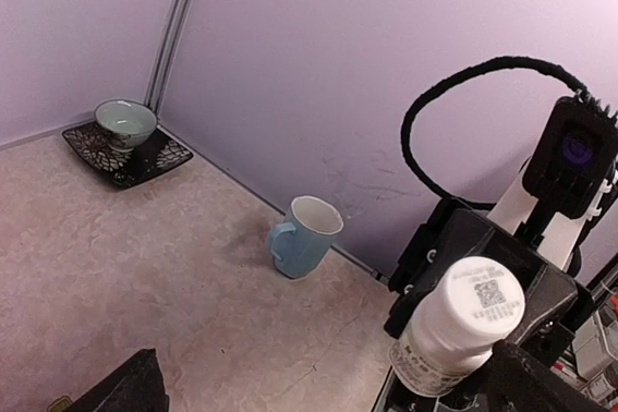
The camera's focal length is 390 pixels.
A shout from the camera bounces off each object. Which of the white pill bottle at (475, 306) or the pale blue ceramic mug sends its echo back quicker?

the white pill bottle

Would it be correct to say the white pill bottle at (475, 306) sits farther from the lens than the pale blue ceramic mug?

no

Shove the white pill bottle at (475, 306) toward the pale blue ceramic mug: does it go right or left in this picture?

left

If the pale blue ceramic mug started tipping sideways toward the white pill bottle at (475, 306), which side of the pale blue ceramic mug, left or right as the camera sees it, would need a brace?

right

